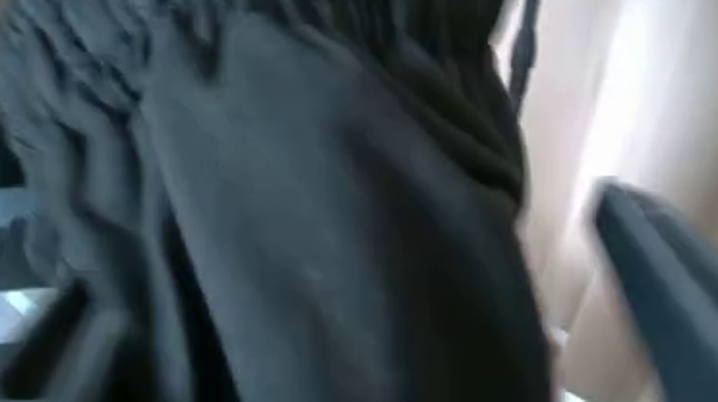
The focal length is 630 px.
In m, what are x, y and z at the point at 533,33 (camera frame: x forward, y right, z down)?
(0.886, 0.242, -0.231)

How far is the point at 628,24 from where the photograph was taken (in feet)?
3.138

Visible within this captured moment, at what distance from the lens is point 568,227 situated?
1.295 meters

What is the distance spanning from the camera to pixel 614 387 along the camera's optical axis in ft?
4.189

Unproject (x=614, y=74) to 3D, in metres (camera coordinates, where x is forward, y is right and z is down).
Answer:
(1.024, 0.410, -0.203)

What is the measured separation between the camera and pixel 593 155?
44.87 inches

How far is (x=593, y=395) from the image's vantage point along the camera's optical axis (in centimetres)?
133.9

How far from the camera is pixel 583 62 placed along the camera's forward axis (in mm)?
1091

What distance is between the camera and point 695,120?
86.2 centimetres

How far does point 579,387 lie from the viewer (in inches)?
53.37

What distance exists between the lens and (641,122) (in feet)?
3.233
